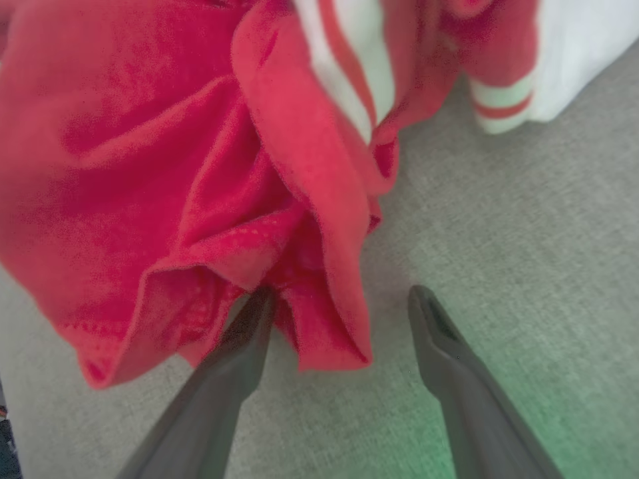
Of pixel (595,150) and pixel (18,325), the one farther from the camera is pixel (18,325).
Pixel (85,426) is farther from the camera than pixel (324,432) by 0.8 inches.
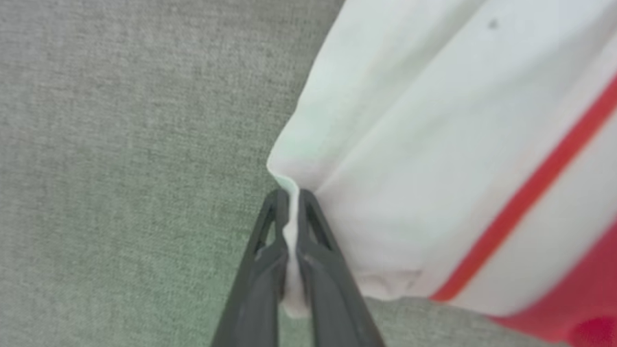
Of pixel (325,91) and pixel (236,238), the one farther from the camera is pixel (236,238).
